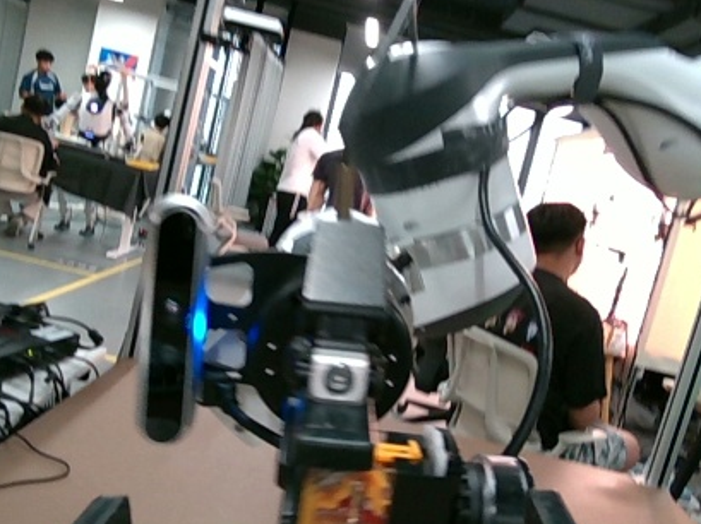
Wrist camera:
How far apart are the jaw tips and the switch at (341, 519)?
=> approx. 0.8 in
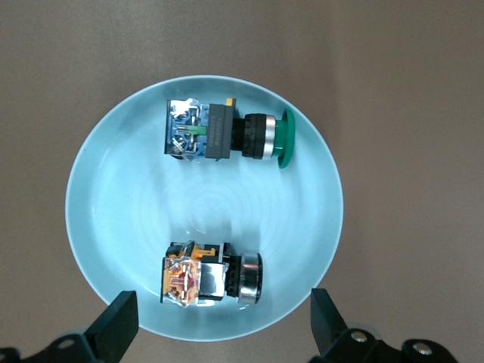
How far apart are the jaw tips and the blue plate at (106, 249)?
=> approx. 3.9 in
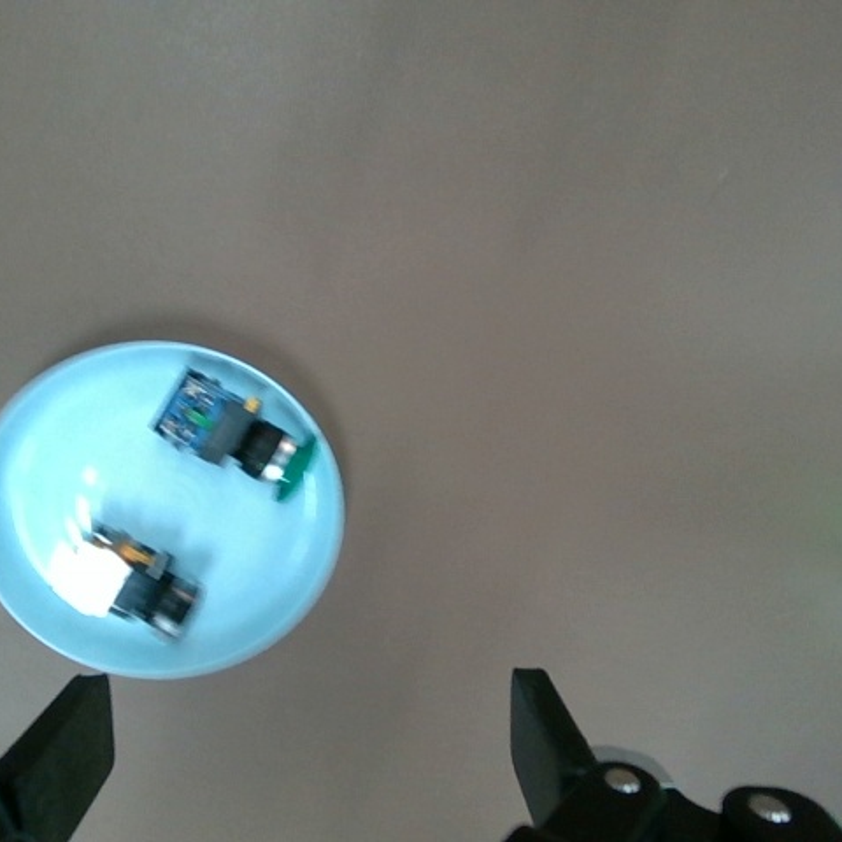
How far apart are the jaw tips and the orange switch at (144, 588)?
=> approx. 8.3 in
